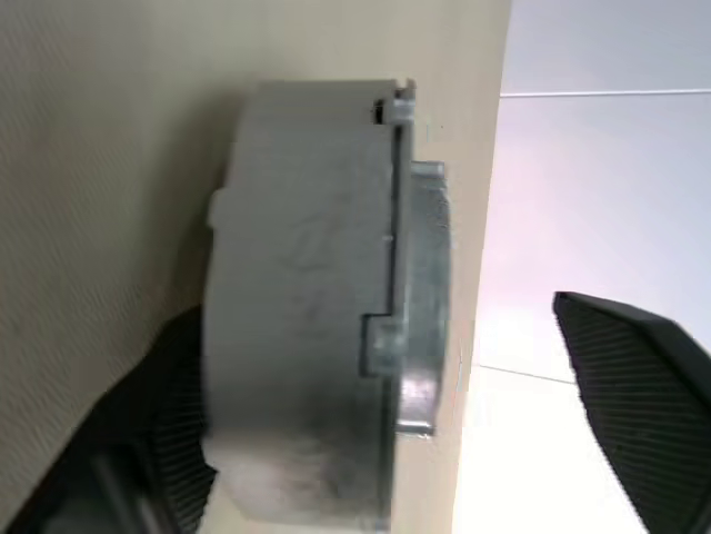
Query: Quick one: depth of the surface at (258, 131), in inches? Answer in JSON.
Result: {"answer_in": 2.9}
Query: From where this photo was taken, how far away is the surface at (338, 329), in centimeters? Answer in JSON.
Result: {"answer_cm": 6.3}
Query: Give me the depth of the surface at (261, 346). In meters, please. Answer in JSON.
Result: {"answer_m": 0.064}
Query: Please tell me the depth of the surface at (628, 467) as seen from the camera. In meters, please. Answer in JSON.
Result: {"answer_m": 0.075}
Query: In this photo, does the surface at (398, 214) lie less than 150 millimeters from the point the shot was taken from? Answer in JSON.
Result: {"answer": true}
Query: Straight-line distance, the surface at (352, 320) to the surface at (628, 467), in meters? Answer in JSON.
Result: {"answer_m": 0.055}
